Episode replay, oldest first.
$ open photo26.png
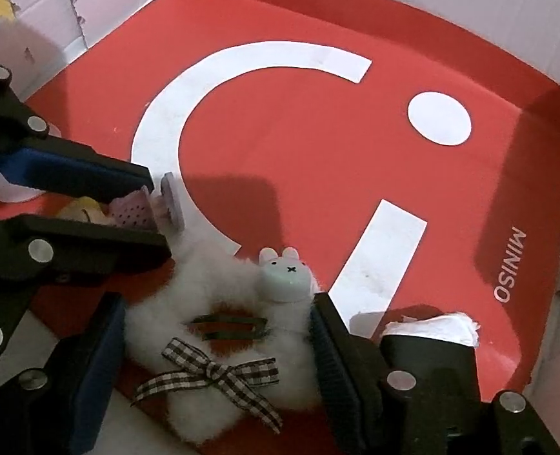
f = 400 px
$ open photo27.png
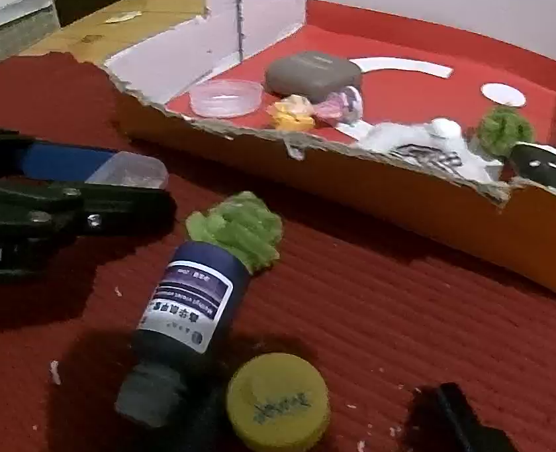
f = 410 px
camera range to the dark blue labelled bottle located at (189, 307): 11.3 cm.
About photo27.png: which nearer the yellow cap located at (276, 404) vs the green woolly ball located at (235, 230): The yellow cap.
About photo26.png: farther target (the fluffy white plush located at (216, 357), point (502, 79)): Point (502, 79).
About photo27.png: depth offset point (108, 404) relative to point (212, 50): -14.2 cm.
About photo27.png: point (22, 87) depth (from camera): 32.6 cm.
